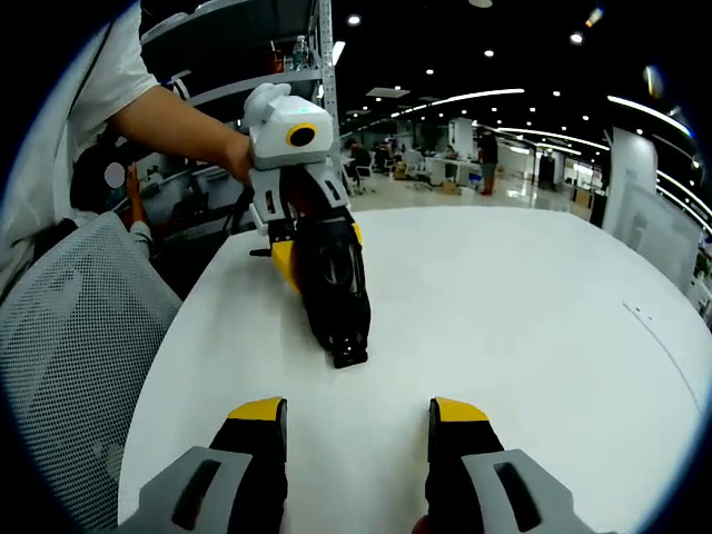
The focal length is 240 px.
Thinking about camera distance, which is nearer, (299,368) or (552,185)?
(299,368)

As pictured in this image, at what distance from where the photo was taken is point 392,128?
487.5cm

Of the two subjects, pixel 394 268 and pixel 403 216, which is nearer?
pixel 394 268

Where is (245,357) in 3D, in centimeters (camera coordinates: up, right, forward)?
(-6.7, -9.9, 17.8)

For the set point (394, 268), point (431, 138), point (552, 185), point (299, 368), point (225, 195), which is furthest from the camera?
point (431, 138)

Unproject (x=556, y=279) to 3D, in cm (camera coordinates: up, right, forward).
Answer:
(0.1, 28.1, 25.1)

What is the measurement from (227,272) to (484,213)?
60.0cm

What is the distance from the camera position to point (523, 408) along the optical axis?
0.386 feet

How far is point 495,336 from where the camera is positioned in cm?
18.3

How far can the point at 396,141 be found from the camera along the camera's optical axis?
4.97 m

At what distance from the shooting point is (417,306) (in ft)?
0.76

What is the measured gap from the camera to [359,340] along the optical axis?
17.5cm

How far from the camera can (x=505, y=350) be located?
0.17m

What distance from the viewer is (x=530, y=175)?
399.3cm

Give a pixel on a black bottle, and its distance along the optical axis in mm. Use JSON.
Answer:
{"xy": [335, 284], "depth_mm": 167}

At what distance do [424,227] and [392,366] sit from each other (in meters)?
0.34

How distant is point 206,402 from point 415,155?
212.79 inches

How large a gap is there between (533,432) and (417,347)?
117 mm
